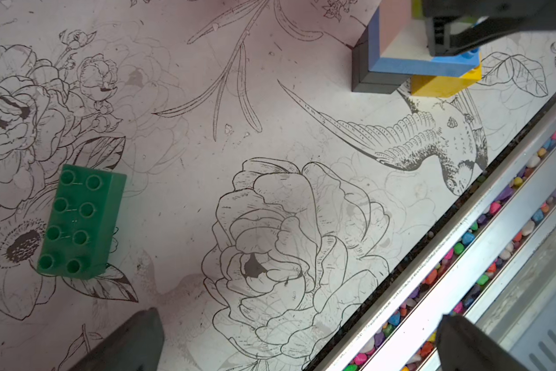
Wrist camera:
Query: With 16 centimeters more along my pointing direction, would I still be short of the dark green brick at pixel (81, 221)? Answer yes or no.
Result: No.
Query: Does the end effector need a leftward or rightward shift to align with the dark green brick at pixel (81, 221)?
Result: Left.
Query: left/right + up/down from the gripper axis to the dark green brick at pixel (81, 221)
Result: Left by 13.6 centimeters, then down by 2.4 centimeters.
